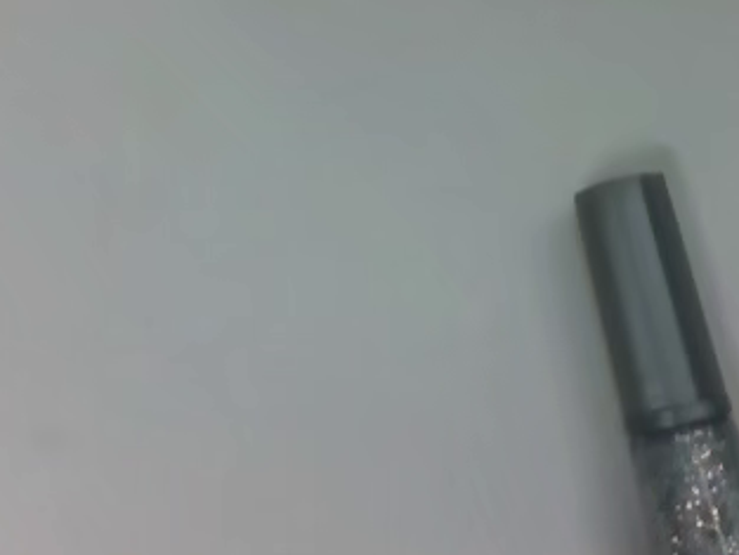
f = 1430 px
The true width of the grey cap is 1.3 centimeters.
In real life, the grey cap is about 3.3 centimeters long.
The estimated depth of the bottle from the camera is 18.4 centimeters.
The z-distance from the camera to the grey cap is 18.5 centimeters.
